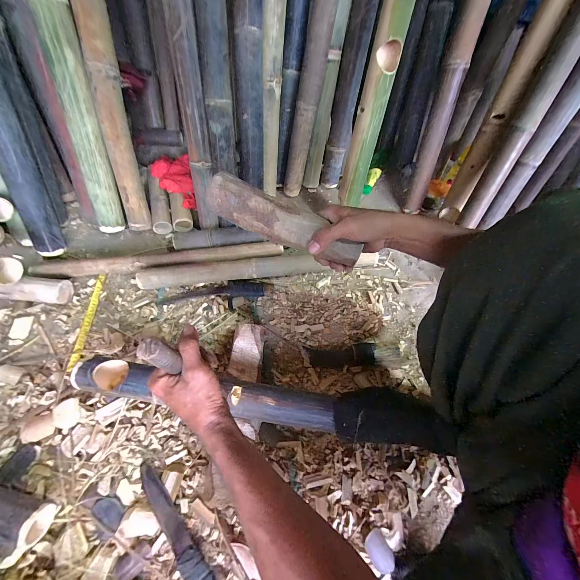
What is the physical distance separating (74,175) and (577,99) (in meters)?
1.230

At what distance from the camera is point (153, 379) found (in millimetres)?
313

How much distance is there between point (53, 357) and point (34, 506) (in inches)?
10.99

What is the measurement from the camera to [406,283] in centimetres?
73.9

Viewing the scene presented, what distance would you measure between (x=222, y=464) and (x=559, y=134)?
3.031 feet

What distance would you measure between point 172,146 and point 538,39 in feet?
3.485

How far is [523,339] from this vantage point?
184 millimetres

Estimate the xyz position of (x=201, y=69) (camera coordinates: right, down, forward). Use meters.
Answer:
(-0.195, -0.489, 0.557)

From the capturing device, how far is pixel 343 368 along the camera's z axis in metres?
0.611

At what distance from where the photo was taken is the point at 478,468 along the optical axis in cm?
31.5

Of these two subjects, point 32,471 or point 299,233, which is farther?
point 32,471

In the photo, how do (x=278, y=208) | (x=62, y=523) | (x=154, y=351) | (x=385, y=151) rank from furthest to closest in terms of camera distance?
1. (x=385, y=151)
2. (x=62, y=523)
3. (x=278, y=208)
4. (x=154, y=351)

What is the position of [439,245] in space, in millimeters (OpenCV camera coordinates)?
(214, -64, 365)

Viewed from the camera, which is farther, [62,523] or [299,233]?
[62,523]

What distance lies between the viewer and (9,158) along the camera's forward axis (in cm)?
54.1

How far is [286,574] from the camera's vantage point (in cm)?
21.4

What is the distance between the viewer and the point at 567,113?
21.70 inches

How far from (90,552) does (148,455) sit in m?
0.144

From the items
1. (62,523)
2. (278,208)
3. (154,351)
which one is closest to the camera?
(154,351)

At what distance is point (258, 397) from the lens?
1.578 feet

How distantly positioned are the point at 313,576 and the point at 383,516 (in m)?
0.358

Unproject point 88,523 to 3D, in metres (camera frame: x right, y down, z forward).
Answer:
(-0.348, 0.403, 0.448)

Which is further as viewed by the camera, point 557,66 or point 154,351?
point 557,66
